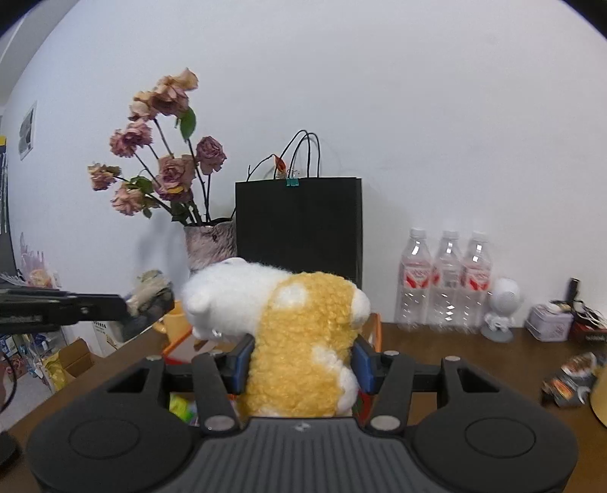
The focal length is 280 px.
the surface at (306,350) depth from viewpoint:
109 mm
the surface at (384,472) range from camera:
41 mm
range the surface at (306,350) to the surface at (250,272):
61 mm
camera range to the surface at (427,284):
543 mm
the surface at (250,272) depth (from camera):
152 mm
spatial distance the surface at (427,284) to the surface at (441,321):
111 mm
